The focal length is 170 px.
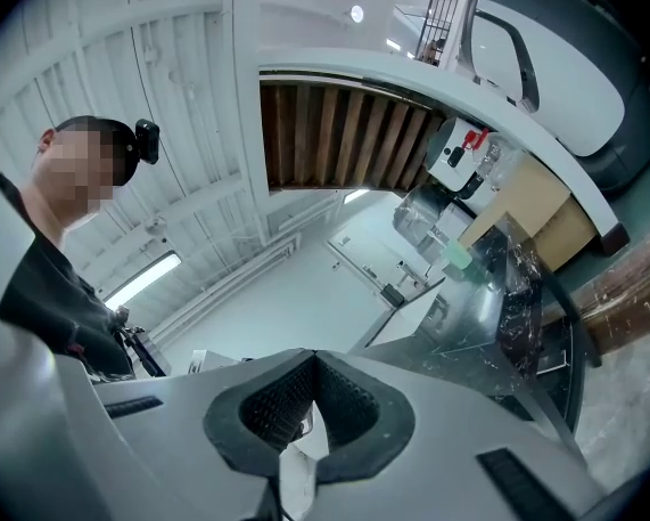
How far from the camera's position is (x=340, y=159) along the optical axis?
2005 millimetres

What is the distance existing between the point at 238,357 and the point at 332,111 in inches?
133.80

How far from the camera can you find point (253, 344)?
2326 mm

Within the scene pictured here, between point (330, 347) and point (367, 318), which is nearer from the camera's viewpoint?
point (330, 347)

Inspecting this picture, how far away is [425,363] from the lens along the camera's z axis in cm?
30.4

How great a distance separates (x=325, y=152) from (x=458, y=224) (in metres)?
1.593

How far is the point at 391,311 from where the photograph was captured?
1022 mm

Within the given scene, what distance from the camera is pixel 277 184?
2.068 m

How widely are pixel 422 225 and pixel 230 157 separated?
6.952 feet

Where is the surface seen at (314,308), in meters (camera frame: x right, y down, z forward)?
(-0.166, 0.793, 2.762)

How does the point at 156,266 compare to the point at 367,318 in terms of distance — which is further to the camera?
the point at 367,318

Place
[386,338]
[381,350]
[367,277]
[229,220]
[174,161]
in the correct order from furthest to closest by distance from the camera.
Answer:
[367,277], [229,220], [174,161], [386,338], [381,350]

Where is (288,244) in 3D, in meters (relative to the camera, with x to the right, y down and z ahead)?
(-0.629, -0.279, 2.903)

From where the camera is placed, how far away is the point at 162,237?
1.426 meters

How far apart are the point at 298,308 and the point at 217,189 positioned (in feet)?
6.783

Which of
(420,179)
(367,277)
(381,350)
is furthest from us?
(367,277)

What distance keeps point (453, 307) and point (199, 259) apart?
2.667 meters

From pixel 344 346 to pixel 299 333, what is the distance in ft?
2.366

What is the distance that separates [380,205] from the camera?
4284 mm

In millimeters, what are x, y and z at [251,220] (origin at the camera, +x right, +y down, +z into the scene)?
(-1015, -555, 2198)

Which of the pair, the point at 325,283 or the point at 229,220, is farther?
the point at 325,283

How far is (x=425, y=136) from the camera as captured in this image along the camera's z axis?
1.839 meters

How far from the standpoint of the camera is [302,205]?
112.51 inches
